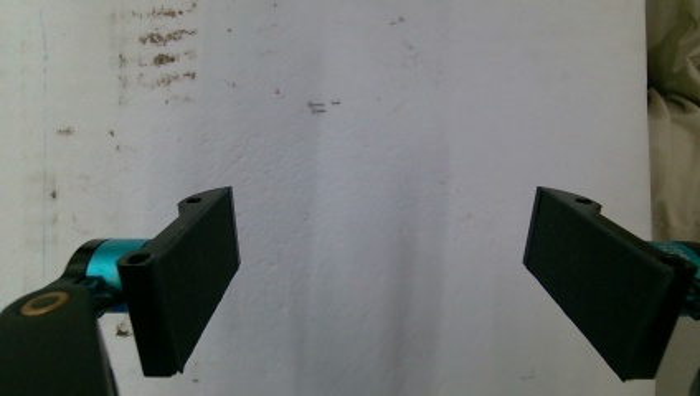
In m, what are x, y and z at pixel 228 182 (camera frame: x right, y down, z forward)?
(-0.060, -0.008, 0.176)

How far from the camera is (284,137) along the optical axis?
0.177 metres

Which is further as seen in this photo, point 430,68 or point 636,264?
point 430,68

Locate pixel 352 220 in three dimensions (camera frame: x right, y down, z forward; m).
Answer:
(0.001, 0.011, 0.175)

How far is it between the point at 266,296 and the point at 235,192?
0.174ft

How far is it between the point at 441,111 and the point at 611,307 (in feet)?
0.400

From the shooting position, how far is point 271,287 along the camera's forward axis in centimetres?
17.5

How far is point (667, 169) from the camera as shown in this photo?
27.5cm

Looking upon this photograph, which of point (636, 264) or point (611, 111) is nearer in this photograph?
point (636, 264)

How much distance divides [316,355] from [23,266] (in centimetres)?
15.1

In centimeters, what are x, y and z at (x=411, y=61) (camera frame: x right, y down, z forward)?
(3.1, -6.8, 17.8)

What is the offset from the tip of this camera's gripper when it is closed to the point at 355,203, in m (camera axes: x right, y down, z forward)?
(-0.007, -0.005, 0.062)

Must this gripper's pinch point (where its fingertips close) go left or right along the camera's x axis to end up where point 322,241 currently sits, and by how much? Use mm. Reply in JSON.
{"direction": "left", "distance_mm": 23}

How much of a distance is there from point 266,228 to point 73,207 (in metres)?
0.097

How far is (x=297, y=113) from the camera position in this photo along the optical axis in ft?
0.581

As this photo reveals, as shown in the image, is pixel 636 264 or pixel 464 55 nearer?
pixel 636 264

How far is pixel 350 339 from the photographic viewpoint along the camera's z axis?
17.4cm

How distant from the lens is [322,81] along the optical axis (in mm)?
178

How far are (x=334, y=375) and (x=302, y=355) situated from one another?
0.018 metres

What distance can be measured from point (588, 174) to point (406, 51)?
0.108 meters

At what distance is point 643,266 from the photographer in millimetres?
67

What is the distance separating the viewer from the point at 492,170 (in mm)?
176

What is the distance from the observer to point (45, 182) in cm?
17.7

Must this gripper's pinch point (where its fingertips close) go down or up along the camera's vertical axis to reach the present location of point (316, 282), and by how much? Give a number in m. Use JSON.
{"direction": "down", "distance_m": 0.034}

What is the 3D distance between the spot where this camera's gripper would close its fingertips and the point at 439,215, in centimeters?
7.1
